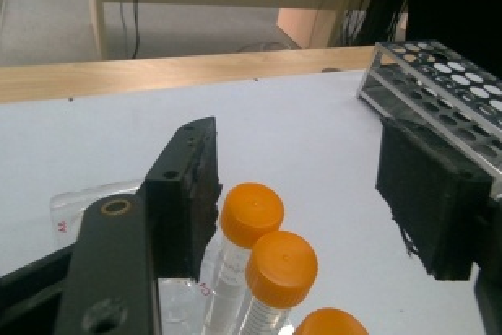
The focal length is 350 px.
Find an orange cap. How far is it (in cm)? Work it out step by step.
Pixel: (283, 262)
Endpoints: (270, 304), (293, 234)
Span in pixels = sqrt((293 - 270)^2 + (304 - 234)^2) = 74 px
Actual span: about 2.1 cm
Depth = focal length * actual span / span in pixels = 350 * 2.1 / 74 = 9.9 cm
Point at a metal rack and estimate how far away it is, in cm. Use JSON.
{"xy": [424, 87], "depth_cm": 37.0}
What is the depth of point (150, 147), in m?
0.303
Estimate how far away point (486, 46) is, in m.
1.152
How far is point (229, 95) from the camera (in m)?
0.389
